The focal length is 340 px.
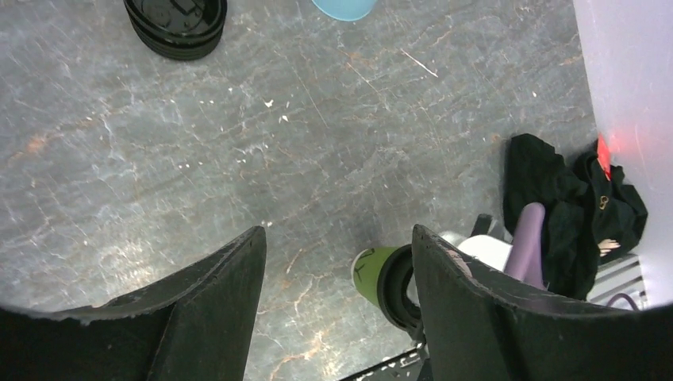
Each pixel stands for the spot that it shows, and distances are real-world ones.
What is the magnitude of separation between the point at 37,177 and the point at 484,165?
55.2cm

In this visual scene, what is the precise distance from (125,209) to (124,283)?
0.249ft

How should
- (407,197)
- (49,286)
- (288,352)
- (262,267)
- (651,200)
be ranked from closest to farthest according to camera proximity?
1. (262,267)
2. (49,286)
3. (288,352)
4. (407,197)
5. (651,200)

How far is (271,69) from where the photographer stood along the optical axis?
0.416m

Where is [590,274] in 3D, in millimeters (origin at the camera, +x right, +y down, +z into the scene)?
(373, 124, 512)

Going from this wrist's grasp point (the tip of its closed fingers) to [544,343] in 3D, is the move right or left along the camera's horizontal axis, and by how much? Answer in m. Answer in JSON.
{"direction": "right", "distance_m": 0.033}

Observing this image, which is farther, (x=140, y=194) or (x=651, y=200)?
(x=651, y=200)

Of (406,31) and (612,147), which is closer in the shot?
(406,31)

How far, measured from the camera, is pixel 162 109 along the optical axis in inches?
14.52

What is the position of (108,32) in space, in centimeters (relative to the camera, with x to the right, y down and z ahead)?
(-24.4, -16.6, 35.4)

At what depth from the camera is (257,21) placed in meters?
0.413

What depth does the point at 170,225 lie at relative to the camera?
14.39 inches

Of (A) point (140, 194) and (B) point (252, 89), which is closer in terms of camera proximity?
(A) point (140, 194)

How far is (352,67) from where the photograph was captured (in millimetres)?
457

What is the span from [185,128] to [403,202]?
11.31 inches

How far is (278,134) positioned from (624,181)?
66.4cm

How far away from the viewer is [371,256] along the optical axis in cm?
40.1

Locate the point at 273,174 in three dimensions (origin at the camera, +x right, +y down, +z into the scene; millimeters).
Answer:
(-82, -21, 410)

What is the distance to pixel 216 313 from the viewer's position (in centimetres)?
9.0

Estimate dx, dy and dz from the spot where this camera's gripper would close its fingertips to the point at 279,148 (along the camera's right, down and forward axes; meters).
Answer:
(-0.073, -0.071, 0.265)

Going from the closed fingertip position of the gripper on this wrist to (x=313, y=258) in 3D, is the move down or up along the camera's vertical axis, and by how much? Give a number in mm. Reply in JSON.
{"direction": "down", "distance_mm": 63}

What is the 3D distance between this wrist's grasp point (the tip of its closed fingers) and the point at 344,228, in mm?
292

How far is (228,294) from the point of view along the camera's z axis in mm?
100

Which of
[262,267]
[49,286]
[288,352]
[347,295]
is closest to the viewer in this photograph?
[262,267]

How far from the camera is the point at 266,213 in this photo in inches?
15.90

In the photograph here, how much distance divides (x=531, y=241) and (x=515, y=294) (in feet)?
0.615

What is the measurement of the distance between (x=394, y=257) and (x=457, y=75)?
0.327 metres
